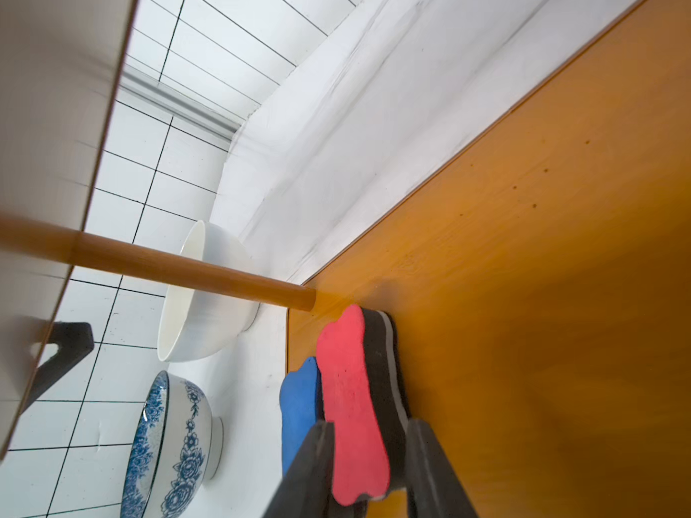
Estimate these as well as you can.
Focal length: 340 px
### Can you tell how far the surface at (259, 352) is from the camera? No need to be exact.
roughly 0.30 meters

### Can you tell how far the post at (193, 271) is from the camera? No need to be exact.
roughly 0.19 meters

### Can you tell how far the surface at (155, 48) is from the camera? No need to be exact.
roughly 0.50 meters

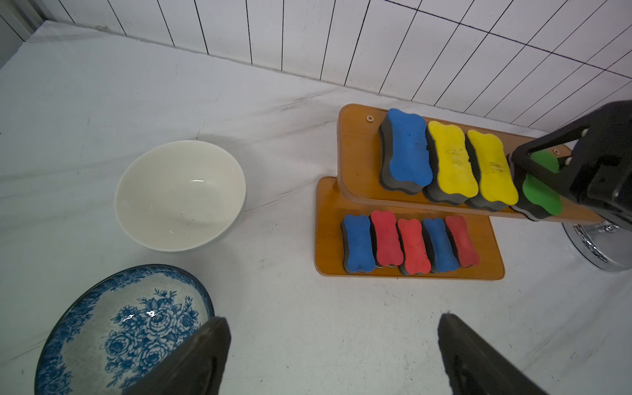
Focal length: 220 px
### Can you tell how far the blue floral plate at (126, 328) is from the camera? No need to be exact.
roughly 0.21 meters

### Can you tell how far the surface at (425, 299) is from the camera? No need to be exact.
roughly 0.30 meters

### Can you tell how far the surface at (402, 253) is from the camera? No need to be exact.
roughly 0.29 meters

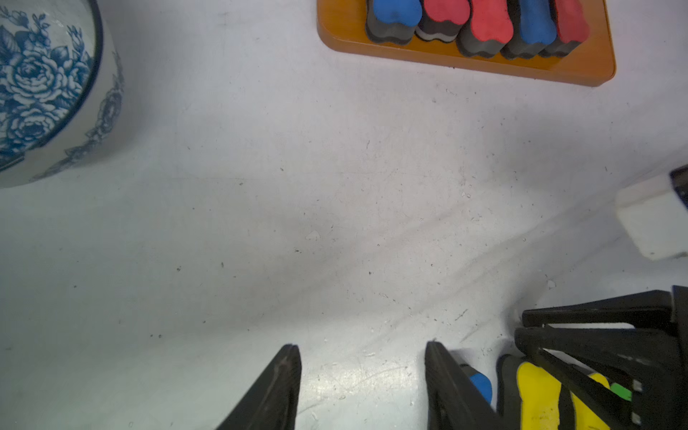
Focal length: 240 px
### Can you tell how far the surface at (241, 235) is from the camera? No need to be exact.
roughly 0.15 meters

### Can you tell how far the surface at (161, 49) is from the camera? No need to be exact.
roughly 0.16 meters

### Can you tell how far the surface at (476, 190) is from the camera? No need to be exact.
roughly 0.19 meters

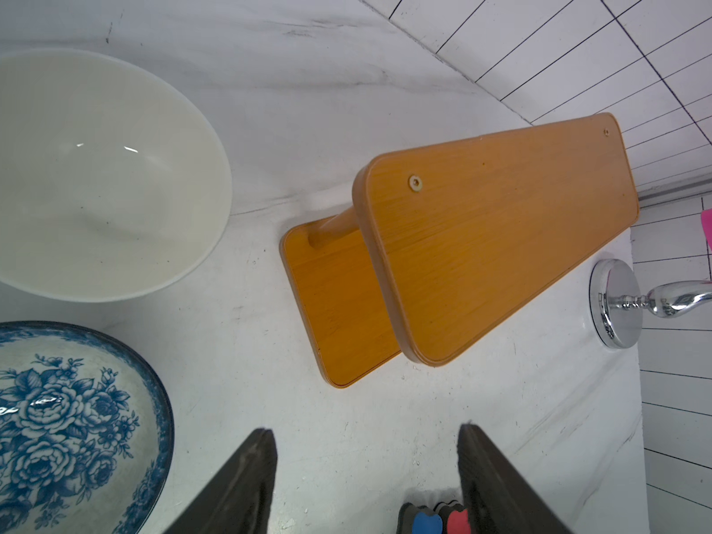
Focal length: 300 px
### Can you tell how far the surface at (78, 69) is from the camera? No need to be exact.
roughly 0.15 meters

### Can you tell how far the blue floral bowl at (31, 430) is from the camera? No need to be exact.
roughly 0.16 meters

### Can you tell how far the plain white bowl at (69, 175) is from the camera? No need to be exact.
roughly 0.19 meters

